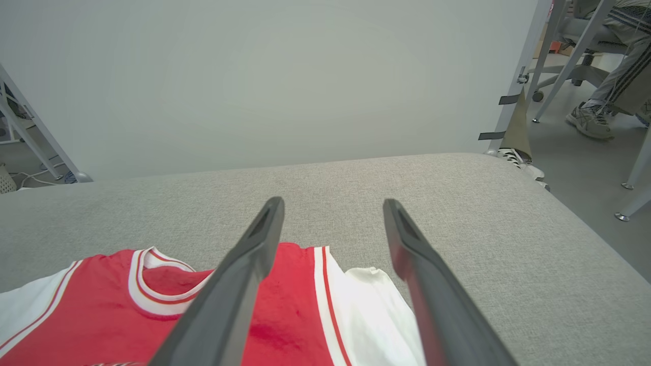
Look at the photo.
How much distance lies between point <189, 272> and the pale wall at pixel <285, 77>, point to point?
A: 24 centimeters
B: 45 centimeters
=> B: 45 centimeters
Point <56, 14> vs point <538, 292>: is the first one farther from the camera?
A: Yes
B: No
=> A: Yes
depth from camera for point <258, 190>
A: 25 centimeters
B: 38 centimeters
C: 17 centimeters
=> B: 38 centimeters
From where the camera is, is point <71, 309> the more distant one compared to point <101, 43>?
A: No
B: Yes
=> A: No
Say the depth of the pale wall at pixel <285, 77>.
A: 38 centimeters
B: 55 centimeters
=> B: 55 centimeters
